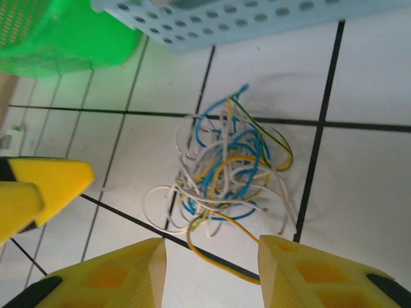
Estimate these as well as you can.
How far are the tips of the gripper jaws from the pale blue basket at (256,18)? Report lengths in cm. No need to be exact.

15 cm.

